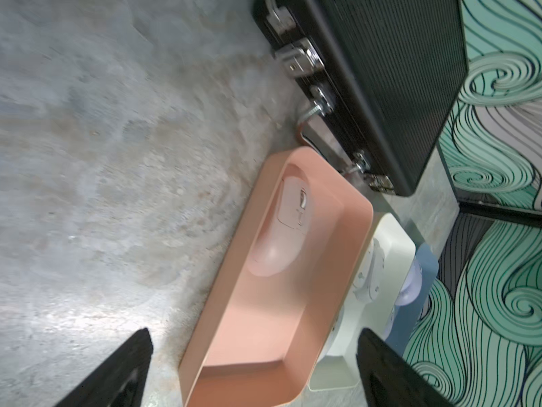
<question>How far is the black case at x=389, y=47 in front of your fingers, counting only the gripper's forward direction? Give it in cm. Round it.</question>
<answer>Approximately 20 centimetres</answer>
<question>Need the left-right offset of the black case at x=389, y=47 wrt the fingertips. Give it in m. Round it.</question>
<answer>0.13 metres to the right</answer>
